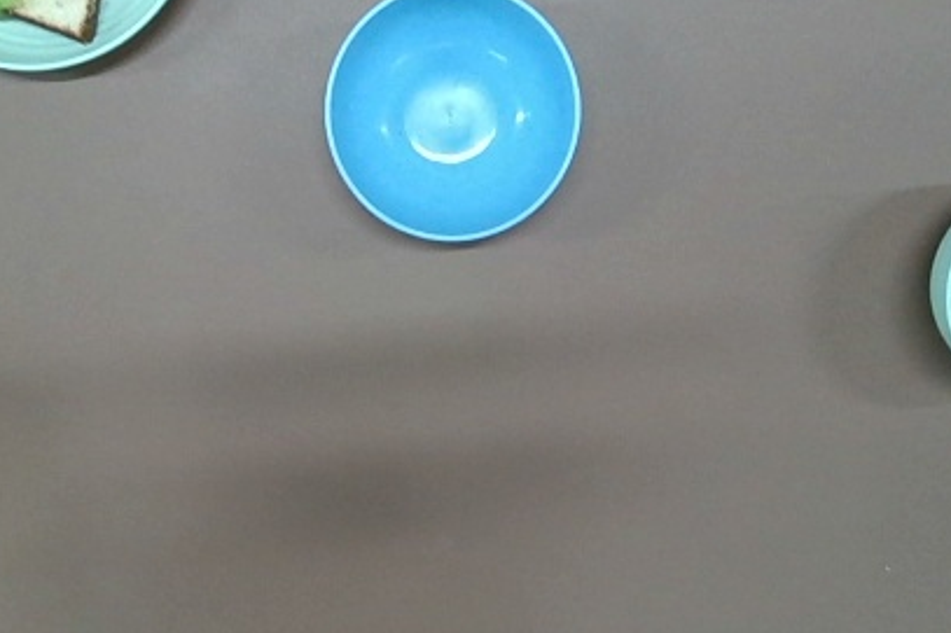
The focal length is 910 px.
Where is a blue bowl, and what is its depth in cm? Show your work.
Pixel: (449, 103)
Edge pixels: (325, 110), (580, 110)
Span in pixels = 580 − 325 = 255 px
Physical span ≈ 13.4 cm
Depth = focal length × physical span / span in pixels = 910 × 13.4 / 255 = 47.8 cm
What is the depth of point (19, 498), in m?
0.569
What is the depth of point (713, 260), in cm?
53.4
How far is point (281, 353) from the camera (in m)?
0.549
